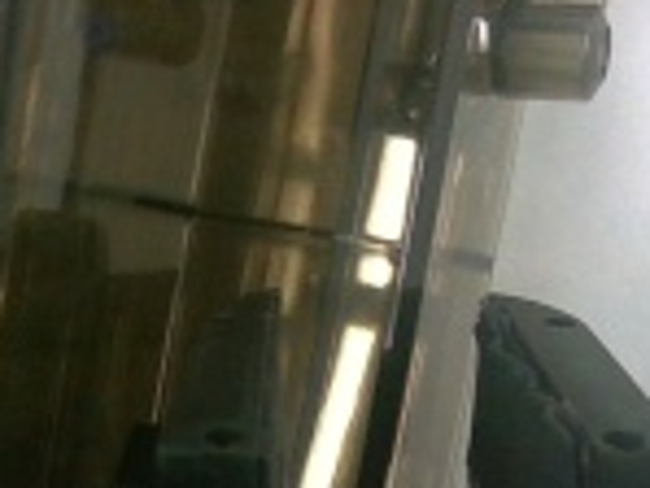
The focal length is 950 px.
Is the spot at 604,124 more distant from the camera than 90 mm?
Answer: yes
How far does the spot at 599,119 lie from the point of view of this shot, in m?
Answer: The camera is 0.155 m from the spot at 599,119.
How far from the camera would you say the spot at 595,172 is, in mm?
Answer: 155 mm from the camera.
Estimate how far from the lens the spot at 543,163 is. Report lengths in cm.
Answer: 15.8 cm, roughly.
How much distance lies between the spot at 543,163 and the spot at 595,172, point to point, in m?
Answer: Close to 0.008 m.
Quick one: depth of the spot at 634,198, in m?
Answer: It's about 0.152 m away.
